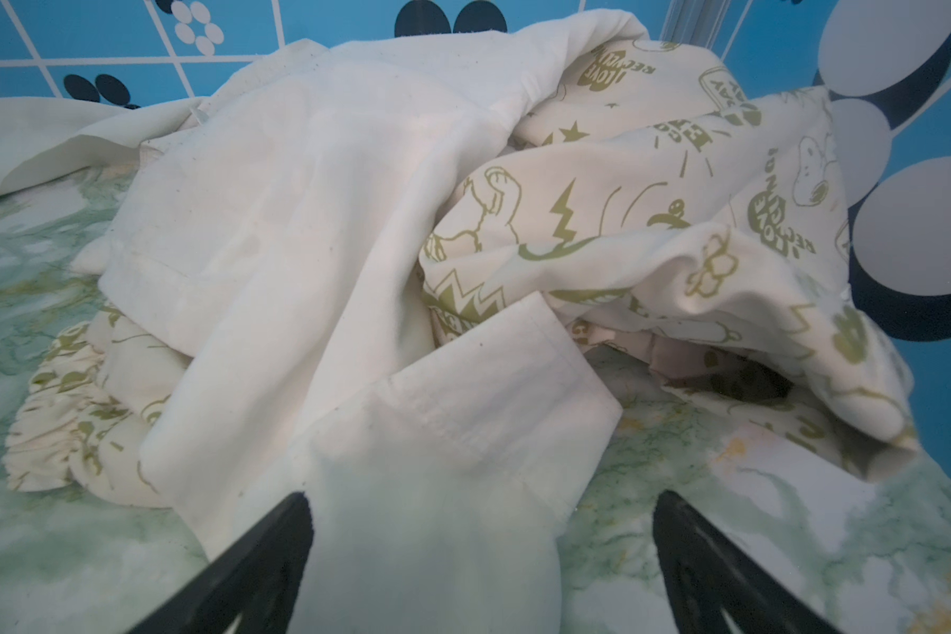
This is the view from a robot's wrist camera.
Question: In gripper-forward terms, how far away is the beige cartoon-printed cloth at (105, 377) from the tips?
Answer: 6.7 centimeters.

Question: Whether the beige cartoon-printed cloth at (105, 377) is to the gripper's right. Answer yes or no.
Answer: No.

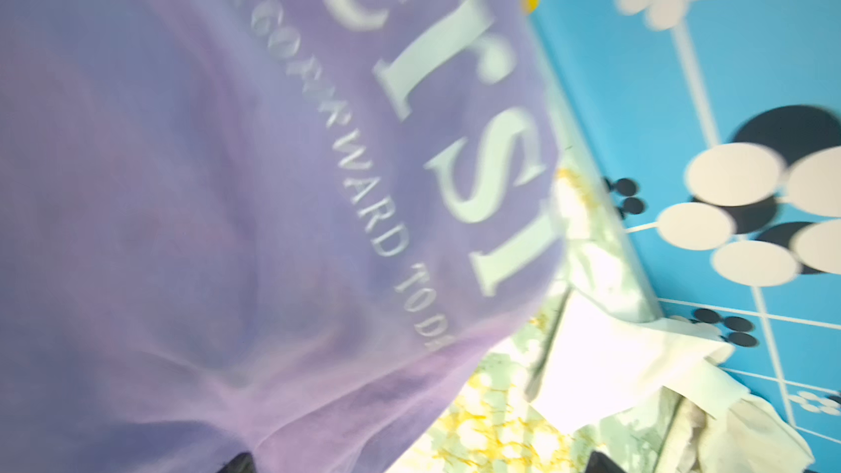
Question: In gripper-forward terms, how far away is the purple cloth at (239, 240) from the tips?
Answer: 1.9 centimeters.

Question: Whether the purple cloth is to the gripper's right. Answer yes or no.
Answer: No.

